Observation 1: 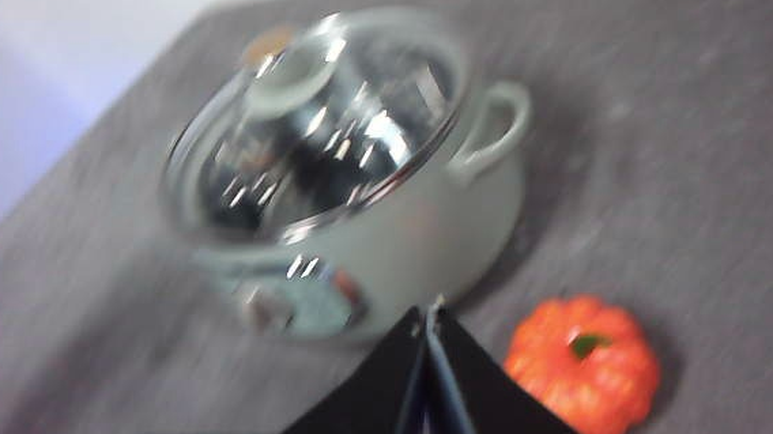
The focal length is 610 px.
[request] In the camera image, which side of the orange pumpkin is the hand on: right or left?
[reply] Left
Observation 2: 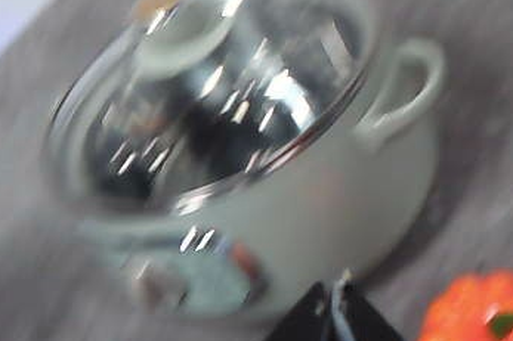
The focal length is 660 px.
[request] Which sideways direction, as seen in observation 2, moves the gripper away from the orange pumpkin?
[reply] Left
